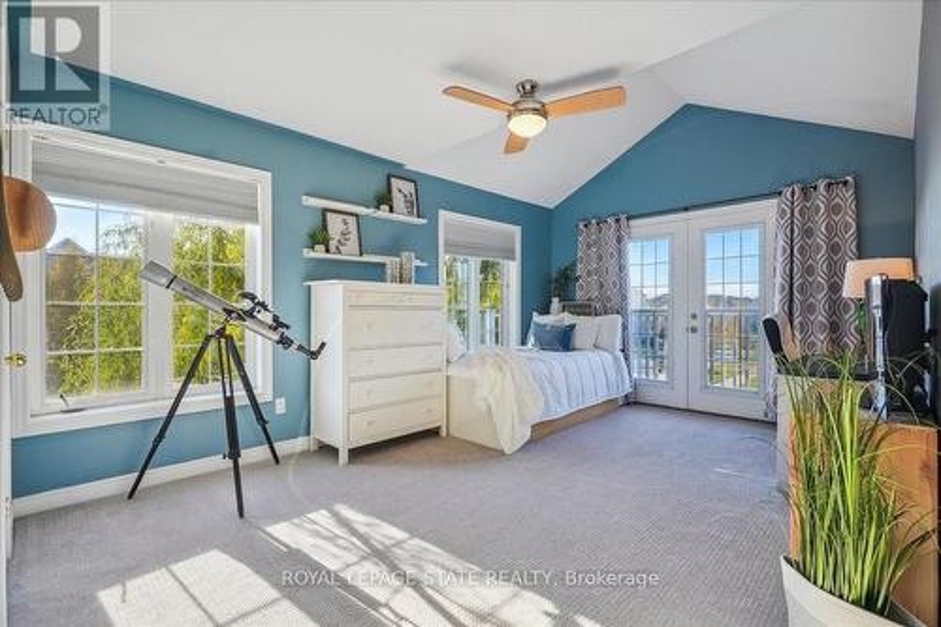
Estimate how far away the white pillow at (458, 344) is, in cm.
421.9
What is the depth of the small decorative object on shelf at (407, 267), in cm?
398.2
